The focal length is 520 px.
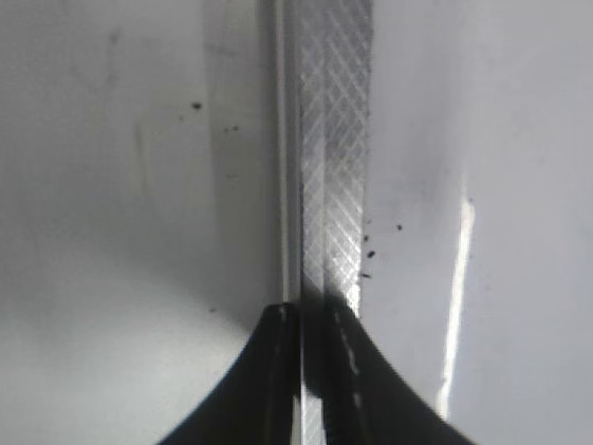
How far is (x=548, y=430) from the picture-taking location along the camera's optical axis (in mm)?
165

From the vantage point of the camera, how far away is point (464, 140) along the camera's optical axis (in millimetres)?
122

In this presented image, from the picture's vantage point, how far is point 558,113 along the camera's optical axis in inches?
4.95

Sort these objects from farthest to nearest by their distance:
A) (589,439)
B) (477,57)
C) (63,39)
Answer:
(589,439), (477,57), (63,39)

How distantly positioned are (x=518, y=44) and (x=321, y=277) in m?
0.07

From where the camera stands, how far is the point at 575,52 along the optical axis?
0.12 m

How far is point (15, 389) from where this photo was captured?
0.12 meters

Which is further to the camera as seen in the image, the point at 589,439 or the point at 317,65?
the point at 589,439

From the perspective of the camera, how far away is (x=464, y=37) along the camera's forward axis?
11.3 cm

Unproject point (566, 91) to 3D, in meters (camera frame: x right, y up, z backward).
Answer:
(0.064, 0.031, -0.124)

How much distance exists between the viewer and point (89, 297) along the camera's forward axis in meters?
0.11

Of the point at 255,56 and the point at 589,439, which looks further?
the point at 589,439

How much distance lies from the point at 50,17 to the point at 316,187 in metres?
0.06

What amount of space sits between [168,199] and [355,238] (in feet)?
0.14

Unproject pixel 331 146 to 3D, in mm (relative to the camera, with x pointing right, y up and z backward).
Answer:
(7, 16, -107)

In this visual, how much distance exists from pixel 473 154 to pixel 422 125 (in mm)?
16

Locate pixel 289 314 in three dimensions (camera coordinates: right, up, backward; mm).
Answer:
(-2, -20, -111)

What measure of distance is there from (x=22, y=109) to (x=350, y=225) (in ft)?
0.23

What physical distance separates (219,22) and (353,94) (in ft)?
0.10

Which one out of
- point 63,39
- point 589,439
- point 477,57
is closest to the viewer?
point 63,39

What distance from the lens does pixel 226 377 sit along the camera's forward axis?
0.286 ft

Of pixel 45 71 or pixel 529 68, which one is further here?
pixel 529 68

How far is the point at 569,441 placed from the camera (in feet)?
0.56
